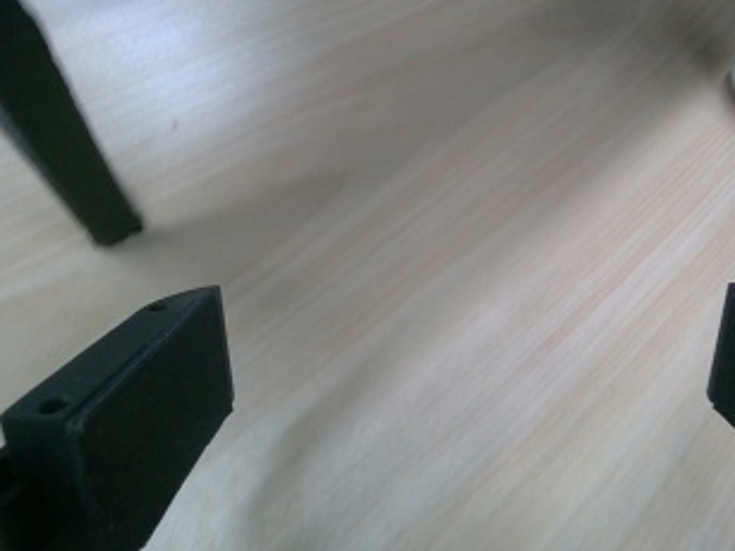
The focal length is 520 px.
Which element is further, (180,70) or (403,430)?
(180,70)

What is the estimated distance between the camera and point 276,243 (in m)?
0.15

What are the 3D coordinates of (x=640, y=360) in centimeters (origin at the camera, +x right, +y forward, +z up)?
(7.7, 14.0, -2.4)

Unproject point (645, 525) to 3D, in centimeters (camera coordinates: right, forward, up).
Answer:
(6.7, 11.9, -6.1)

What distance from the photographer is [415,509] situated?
121 millimetres

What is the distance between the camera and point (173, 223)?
0.15 metres

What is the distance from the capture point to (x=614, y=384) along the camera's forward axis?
0.448 ft

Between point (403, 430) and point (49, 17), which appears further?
point (49, 17)

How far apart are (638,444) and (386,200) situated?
99 millimetres

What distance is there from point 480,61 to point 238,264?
12.8 cm

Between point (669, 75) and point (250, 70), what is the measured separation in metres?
0.17

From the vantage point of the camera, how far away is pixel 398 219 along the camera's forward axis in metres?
0.16

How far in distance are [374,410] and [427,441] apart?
15 mm

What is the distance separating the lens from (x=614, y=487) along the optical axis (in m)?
0.12

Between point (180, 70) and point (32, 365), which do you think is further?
point (180, 70)

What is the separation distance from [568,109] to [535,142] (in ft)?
0.09

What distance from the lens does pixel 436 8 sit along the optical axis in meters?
0.22

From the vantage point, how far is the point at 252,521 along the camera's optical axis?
0.12m

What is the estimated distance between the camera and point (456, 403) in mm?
132

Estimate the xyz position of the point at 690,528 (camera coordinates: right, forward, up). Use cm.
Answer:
(7.9, 11.9, -6.2)

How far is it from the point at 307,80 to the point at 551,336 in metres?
0.12
